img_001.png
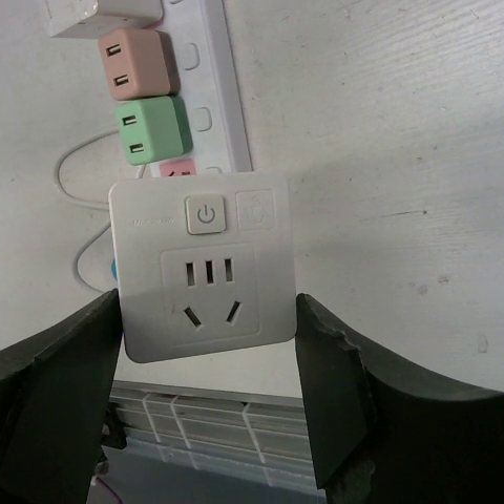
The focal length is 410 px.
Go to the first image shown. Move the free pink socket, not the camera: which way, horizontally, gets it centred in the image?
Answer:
Right
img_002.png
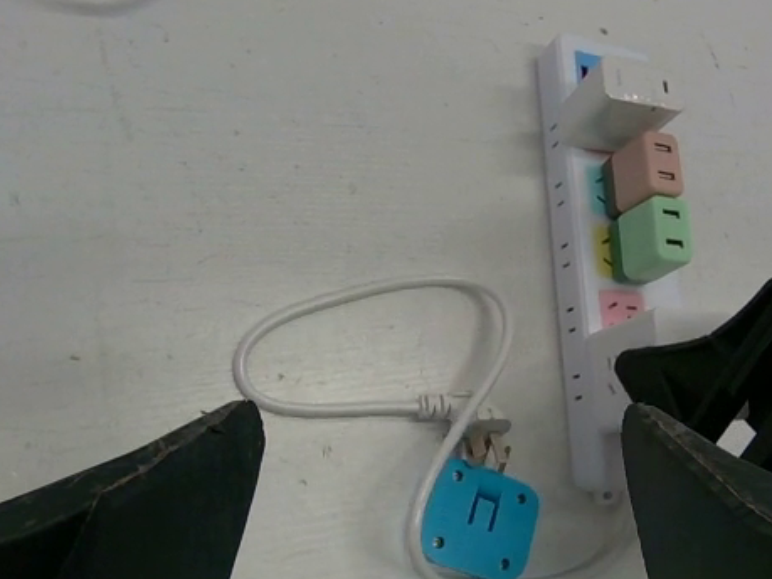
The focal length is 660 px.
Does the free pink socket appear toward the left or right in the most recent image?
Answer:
Right
